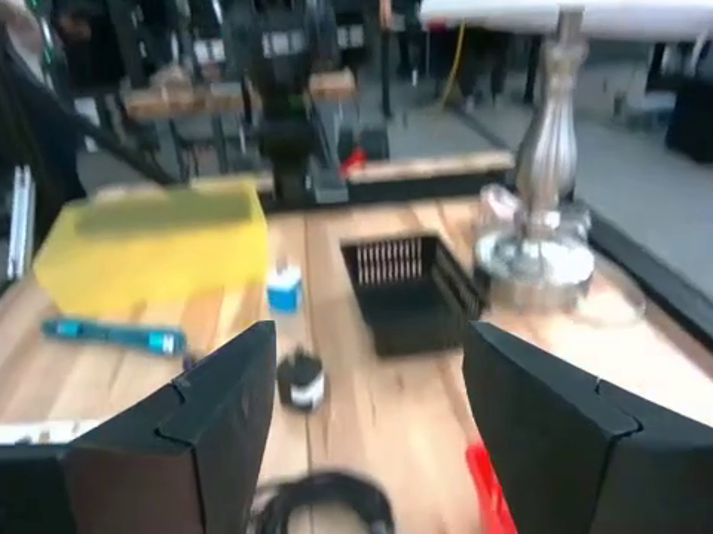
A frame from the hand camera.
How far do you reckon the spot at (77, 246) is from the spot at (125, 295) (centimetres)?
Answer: 16.8 centimetres
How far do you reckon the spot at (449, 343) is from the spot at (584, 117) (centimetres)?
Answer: 408.5 centimetres
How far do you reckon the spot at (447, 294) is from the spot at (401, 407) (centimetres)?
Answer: 15.1 centimetres
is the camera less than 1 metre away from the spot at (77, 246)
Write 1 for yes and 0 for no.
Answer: 1
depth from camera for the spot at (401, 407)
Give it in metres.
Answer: 0.401 metres
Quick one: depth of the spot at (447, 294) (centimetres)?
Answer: 51.0 centimetres
